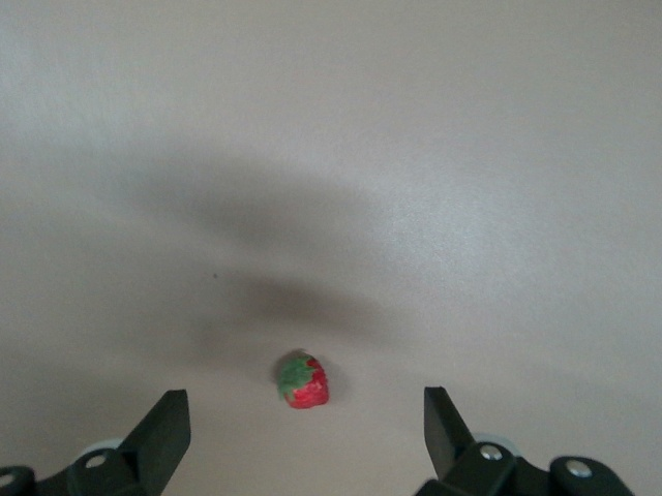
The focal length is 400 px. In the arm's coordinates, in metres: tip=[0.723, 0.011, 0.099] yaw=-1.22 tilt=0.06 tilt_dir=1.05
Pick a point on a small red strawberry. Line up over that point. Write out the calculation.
Small red strawberry: pixel (302, 377)
Where the gripper would land: (322, 327)
Offset right in the picture ≈ -0.011 m
Offset up in the picture ≈ -0.025 m
Picture right, in the arm's axes = (cos(yaw), sin(yaw)) = (cos(-1.22), sin(-1.22)) = (0.344, -0.939)
Picture up, in the arm's axes = (-sin(yaw), cos(yaw)) = (0.939, 0.344)
Move = offset right × picture right + offset up × picture up = -0.011 × (0.344, -0.939) + (-0.025) × (0.939, 0.344) = (-0.027, 0.002) m
Goal = tip + move = (0.723, 0.011) + (-0.027, 0.002) = (0.696, 0.013) m
Length of the move = √((-0.027)² + 0.002²) = 0.027 m
Already lined up (within 0.02 m)? 0.027 ≥ 0.02, so no
